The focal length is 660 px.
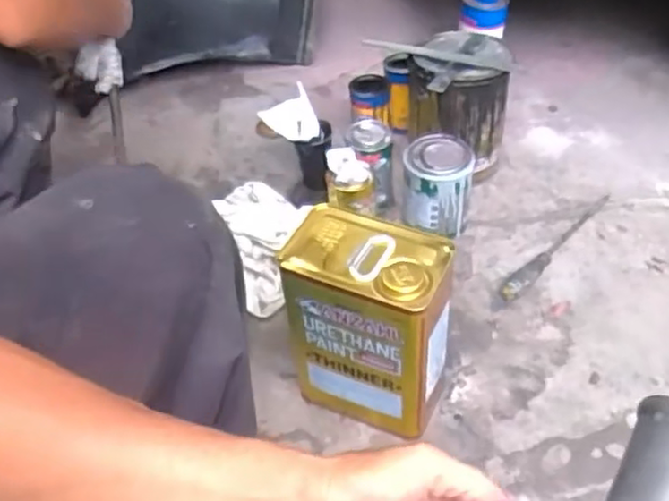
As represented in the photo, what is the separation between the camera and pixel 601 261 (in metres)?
0.970

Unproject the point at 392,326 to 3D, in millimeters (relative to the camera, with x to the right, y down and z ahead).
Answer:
(58, 74, 652)

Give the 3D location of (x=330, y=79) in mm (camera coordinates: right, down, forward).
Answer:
(-6, -357, 1384)

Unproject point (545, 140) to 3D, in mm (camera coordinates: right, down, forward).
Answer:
(384, -199, 1174)

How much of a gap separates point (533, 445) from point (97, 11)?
2.167 feet

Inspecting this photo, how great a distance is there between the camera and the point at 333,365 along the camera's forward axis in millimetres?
749

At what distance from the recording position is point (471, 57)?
3.318 feet

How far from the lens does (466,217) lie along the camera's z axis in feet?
3.393

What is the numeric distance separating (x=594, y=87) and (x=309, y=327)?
854 millimetres

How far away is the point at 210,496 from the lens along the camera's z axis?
34.8cm

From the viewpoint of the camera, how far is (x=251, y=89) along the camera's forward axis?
1348 millimetres

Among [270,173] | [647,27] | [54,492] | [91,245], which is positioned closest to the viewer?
[54,492]

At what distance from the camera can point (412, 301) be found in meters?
0.629

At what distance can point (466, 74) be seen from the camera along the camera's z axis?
38.05 inches

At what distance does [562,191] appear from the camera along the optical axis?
3.537 feet

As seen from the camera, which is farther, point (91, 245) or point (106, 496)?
point (91, 245)

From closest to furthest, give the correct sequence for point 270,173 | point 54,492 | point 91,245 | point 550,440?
point 54,492, point 91,245, point 550,440, point 270,173

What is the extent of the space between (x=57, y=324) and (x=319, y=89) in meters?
1.058

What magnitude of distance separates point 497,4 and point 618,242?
474mm

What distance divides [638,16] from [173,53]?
38.22 inches

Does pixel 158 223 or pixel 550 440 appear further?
pixel 550 440

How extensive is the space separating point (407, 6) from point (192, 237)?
4.923 ft

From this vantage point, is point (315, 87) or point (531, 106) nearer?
point (531, 106)
